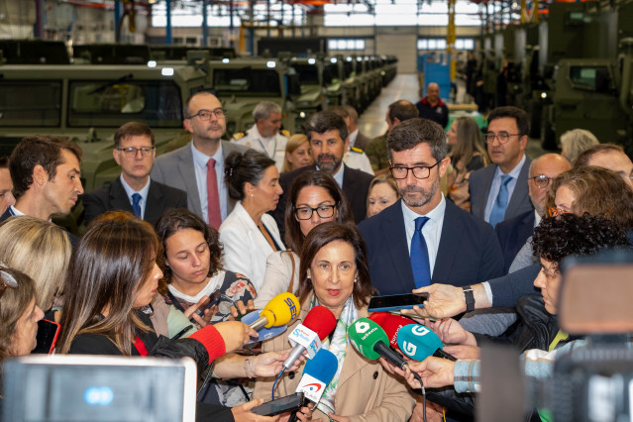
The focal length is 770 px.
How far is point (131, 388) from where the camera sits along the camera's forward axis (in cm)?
135

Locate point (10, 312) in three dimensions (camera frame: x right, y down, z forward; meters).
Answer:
(-0.94, 0.31, 2.38)

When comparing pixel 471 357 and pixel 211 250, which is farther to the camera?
pixel 211 250

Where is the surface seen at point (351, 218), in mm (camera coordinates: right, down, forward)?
(200, 43, 4473)

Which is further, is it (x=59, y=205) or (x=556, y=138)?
(x=556, y=138)

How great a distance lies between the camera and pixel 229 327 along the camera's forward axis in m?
2.63

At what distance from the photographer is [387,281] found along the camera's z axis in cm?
379

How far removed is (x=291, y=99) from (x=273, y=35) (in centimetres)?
4279

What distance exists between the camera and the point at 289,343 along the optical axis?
127 inches

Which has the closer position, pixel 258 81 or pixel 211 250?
pixel 211 250

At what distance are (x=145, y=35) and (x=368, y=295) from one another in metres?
58.4

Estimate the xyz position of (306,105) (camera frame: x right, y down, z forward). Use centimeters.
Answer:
(-17, -181, 1330)

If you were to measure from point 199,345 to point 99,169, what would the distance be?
5067mm

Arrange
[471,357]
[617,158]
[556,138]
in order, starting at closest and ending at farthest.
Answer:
[471,357] → [617,158] → [556,138]

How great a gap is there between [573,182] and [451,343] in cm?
87

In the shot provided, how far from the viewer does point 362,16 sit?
62781 mm

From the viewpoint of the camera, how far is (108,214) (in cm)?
378

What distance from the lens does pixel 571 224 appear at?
265 cm

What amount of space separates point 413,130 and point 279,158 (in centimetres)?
502

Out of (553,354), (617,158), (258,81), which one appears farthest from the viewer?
(258,81)

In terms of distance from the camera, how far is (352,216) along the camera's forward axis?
450cm

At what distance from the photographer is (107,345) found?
2525 mm

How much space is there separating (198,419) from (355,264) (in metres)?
1.23
